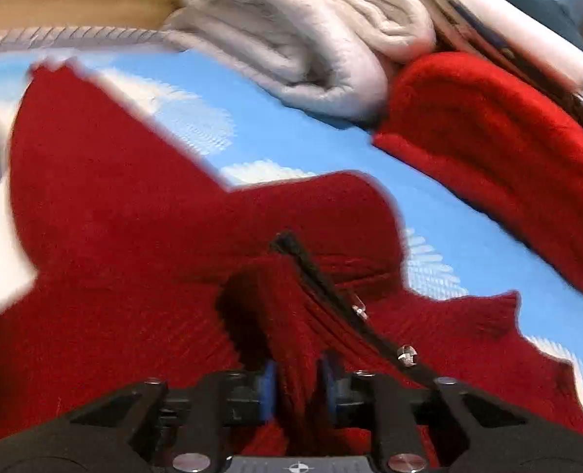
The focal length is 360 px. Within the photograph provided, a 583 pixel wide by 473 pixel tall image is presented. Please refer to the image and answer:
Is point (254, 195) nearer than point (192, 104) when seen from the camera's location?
Yes

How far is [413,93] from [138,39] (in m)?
0.608

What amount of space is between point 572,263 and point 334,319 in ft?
2.050

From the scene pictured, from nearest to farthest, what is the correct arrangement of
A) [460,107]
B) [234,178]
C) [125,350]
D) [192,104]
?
[125,350] → [234,178] → [192,104] → [460,107]

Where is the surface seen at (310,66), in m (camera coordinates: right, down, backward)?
(0.033, -0.318, -0.627)

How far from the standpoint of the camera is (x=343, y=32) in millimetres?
579

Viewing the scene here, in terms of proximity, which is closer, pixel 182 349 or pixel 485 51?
pixel 182 349

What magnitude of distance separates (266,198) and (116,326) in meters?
0.112

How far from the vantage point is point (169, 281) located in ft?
0.554

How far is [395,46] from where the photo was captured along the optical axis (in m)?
0.603

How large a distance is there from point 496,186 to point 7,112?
716mm

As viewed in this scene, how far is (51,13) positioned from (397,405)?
894 mm

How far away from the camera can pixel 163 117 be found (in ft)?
1.281

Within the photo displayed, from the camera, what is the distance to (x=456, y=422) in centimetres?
6.5

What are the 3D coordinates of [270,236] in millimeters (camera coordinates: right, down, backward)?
(-12, 0, -206)

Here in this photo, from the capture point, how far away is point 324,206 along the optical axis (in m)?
0.219

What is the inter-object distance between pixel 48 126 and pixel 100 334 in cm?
19.7

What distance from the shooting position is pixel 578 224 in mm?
493

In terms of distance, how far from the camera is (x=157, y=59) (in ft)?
1.969

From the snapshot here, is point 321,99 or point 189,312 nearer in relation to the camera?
point 189,312

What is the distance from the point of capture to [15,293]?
0.148 meters

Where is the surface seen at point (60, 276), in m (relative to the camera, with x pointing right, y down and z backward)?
(-0.114, 0.017, -0.153)

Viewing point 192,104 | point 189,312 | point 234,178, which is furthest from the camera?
point 192,104
